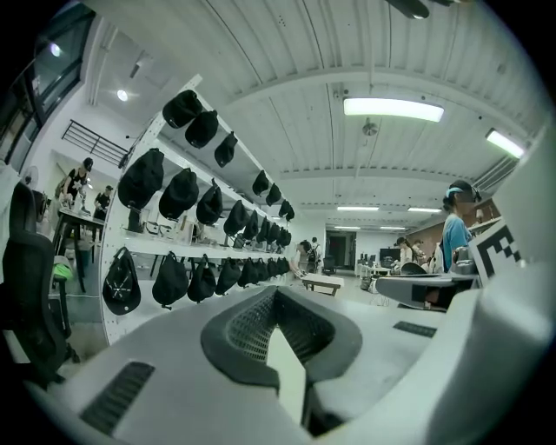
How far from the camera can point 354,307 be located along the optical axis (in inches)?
2.61

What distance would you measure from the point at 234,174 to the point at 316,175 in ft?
6.401

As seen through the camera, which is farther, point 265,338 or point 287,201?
point 287,201

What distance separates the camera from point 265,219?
4.323 ft

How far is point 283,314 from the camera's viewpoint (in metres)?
0.091

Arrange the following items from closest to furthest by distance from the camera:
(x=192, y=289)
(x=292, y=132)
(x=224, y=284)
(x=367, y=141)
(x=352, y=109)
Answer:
1. (x=192, y=289)
2. (x=224, y=284)
3. (x=352, y=109)
4. (x=367, y=141)
5. (x=292, y=132)

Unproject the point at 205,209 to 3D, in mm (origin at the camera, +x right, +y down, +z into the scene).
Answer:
(-370, -63, 636)

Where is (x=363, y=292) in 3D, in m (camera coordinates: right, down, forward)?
(2.475, 2.030, 3.047)

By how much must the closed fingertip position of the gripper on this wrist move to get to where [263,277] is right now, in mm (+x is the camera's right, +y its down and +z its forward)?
(-125, 476, 1054)

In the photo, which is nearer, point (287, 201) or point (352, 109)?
point (352, 109)

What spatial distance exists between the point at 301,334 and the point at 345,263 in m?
5.360

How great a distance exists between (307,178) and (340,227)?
2804 millimetres

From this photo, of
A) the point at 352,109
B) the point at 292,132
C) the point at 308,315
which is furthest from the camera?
the point at 292,132

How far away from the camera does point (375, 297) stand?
262.2 centimetres

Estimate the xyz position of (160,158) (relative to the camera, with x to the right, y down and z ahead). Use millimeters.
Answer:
(-433, -234, 367)

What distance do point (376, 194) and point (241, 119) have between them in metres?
3.756

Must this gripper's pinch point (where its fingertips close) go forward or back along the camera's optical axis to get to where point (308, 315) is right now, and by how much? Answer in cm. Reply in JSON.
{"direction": "back", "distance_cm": 4.1}

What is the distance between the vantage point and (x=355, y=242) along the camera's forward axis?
176.65 inches

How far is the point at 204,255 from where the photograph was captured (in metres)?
0.662

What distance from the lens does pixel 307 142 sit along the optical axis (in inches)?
80.17

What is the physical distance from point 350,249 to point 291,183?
3.411m

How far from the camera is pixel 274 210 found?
7.022 feet

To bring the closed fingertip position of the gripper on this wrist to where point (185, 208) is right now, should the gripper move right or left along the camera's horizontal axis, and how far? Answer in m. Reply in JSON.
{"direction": "left", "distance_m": 0.411}

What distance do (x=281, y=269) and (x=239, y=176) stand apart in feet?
4.183

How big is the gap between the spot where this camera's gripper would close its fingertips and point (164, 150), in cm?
69.6

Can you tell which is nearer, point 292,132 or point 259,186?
point 259,186

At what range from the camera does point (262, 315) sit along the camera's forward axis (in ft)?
0.270
